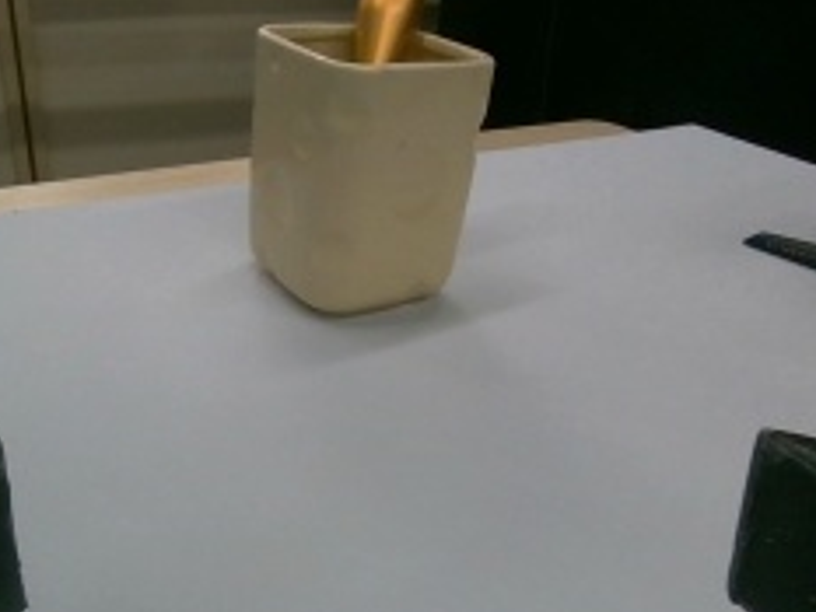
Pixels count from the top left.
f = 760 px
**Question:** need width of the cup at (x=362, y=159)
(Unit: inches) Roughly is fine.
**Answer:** 4 inches

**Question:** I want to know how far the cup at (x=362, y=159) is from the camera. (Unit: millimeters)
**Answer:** 296 millimeters

